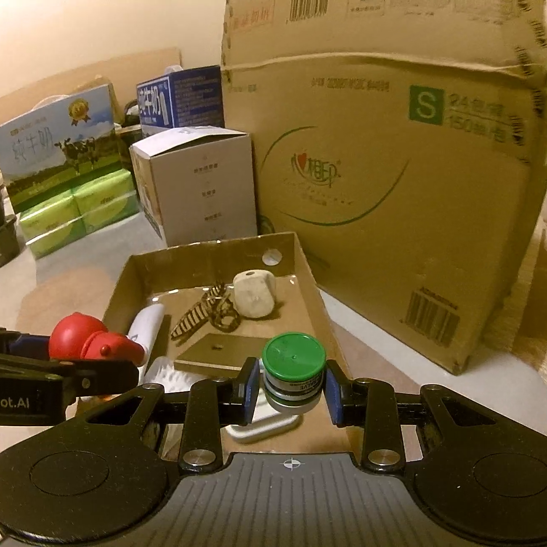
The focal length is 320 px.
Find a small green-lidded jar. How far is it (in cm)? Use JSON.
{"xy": [293, 357], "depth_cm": 12.9}
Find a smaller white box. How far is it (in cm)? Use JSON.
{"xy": [192, 173], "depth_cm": 34.4}
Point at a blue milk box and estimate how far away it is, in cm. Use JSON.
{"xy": [185, 97], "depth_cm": 39.4}
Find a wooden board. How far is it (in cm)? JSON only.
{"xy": [124, 71], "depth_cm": 125.7}
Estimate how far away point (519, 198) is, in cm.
16.8
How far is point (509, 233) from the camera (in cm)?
18.6
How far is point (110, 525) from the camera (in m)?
0.03
